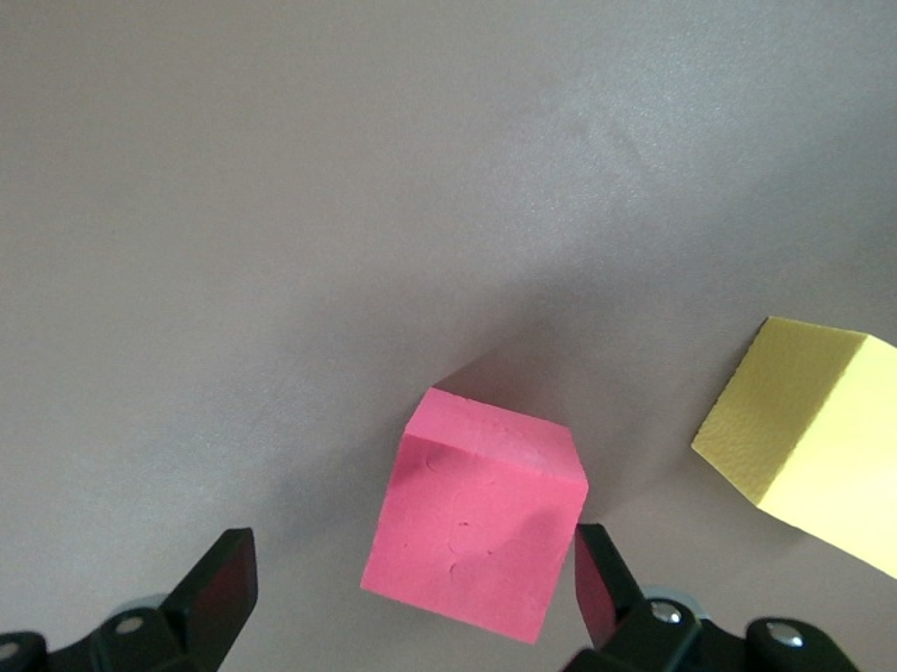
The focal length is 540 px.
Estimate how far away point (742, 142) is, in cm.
20.1
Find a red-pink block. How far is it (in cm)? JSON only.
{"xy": [487, 489], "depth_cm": 17.3}
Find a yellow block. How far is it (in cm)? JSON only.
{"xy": [799, 430], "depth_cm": 16.3}
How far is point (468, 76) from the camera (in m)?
0.209
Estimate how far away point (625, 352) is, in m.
0.217
